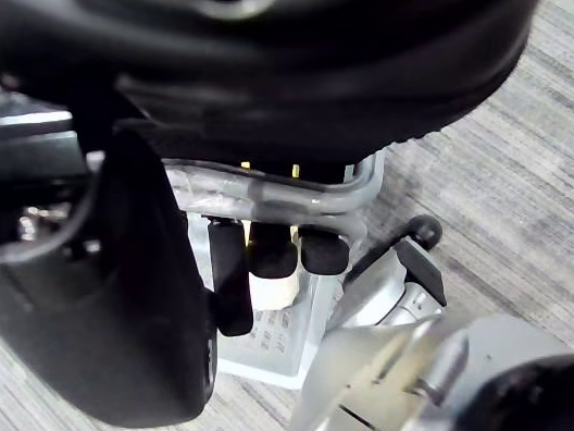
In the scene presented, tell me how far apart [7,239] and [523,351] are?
157mm

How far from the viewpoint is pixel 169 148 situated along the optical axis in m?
0.071

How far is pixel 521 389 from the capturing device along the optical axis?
0.341ft

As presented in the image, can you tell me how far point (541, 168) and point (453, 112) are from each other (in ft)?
1.960

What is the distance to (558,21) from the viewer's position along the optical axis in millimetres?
507

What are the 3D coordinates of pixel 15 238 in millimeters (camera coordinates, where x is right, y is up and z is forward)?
(-35, -3, 42)

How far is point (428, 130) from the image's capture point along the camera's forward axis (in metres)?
0.074

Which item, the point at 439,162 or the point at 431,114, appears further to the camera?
the point at 439,162

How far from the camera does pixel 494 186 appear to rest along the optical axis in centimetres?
55.4

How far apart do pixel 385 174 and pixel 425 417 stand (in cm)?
52.5

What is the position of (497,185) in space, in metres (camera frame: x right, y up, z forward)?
(0.350, 0.050, 0.553)

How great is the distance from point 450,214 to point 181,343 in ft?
1.966

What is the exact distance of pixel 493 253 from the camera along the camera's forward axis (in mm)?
566

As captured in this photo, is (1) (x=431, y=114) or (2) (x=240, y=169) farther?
(2) (x=240, y=169)

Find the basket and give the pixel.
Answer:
[270,343]

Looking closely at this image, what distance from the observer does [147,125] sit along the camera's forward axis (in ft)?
0.194

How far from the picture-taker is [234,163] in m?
0.090

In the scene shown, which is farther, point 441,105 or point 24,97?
point 441,105
